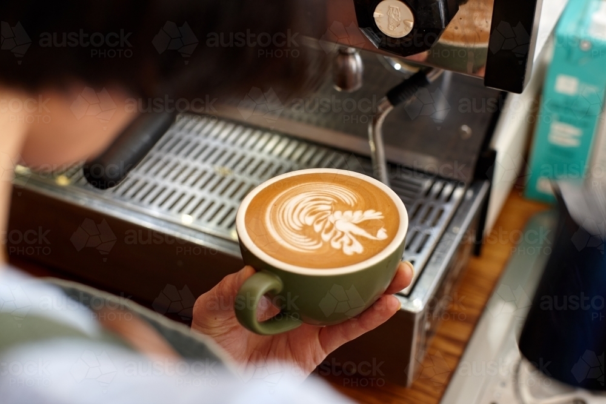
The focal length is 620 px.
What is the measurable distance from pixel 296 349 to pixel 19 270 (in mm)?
455

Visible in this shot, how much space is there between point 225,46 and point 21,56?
362 millimetres

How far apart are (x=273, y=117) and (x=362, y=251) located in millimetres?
563

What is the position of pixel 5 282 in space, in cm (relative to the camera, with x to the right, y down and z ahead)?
(-15, 4, 32)

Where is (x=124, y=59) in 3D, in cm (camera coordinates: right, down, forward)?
(-31, -25, 109)

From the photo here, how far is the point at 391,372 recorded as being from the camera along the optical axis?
0.77m

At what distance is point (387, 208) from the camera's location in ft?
1.56

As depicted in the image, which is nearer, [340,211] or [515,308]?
[340,211]

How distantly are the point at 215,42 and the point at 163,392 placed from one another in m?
0.84

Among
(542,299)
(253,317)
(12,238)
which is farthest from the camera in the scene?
(12,238)

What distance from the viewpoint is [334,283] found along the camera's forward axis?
1.40ft

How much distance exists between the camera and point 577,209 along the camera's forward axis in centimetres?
71

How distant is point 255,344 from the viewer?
0.58 meters

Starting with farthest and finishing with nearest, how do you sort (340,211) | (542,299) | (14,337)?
(542,299) > (340,211) > (14,337)

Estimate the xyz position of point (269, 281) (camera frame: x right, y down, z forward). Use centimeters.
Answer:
(-2, 5, 41)

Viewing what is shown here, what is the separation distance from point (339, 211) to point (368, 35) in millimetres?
172

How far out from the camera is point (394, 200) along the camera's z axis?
0.48m

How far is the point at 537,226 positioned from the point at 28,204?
816mm

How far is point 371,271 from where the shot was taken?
0.43 metres

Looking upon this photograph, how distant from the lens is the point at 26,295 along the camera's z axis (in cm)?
30

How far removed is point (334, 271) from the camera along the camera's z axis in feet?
1.39

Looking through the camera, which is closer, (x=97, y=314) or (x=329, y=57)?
(x=97, y=314)

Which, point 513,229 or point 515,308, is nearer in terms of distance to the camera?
point 515,308
